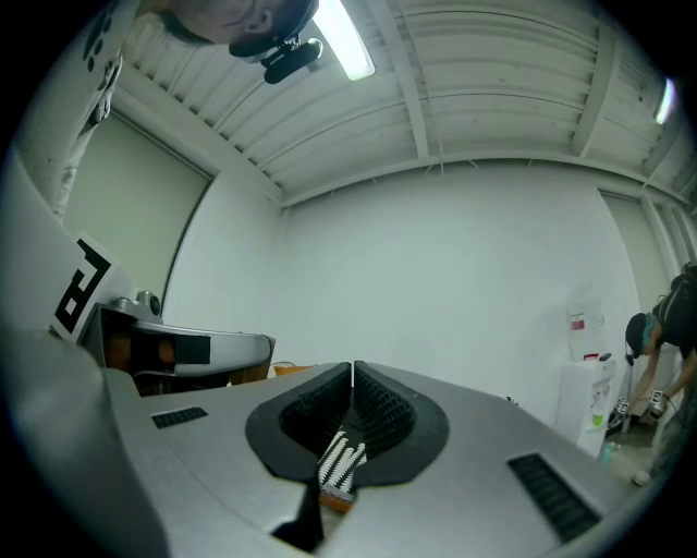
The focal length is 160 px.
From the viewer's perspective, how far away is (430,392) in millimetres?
64

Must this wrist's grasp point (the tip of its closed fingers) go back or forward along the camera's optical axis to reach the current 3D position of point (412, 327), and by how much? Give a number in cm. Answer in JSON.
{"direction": "forward", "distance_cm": 109.6}

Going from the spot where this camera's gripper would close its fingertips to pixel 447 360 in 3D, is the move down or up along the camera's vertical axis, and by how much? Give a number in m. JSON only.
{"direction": "down", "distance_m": 0.524}

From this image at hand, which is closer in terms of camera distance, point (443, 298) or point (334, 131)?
point (443, 298)

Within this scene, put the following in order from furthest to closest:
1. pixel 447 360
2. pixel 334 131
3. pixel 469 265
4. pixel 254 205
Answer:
pixel 254 205 > pixel 334 131 > pixel 469 265 > pixel 447 360

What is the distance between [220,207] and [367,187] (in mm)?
1729

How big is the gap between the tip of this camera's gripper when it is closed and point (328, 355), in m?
1.471

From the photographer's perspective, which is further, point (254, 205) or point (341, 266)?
point (254, 205)

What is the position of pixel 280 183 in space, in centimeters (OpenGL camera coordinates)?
(-102.2, 138.6, -207.9)

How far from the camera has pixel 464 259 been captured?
1.175 meters

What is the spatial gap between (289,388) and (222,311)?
6.504ft

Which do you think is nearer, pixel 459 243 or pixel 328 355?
pixel 459 243

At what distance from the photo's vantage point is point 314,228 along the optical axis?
200.6 centimetres

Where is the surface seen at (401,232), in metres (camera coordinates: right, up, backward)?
(0.469, 0.443, -1.486)

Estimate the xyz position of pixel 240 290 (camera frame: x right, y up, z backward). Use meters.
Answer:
(-1.282, -0.123, -1.695)

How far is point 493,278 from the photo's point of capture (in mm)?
1034

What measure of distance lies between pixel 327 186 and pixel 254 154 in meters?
1.037

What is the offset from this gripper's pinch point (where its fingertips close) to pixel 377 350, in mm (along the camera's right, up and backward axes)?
(215, -513, -1152)

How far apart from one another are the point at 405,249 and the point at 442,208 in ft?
1.803

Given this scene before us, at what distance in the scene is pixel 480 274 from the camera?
108.8cm

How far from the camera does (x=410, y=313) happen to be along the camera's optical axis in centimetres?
124.4

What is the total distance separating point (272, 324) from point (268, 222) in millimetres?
1349

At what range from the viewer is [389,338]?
1249 mm

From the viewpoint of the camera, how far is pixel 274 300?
6.320ft

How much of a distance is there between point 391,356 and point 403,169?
1850mm

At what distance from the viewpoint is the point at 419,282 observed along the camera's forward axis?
50.47 inches

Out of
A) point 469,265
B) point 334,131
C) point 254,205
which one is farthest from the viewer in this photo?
point 254,205
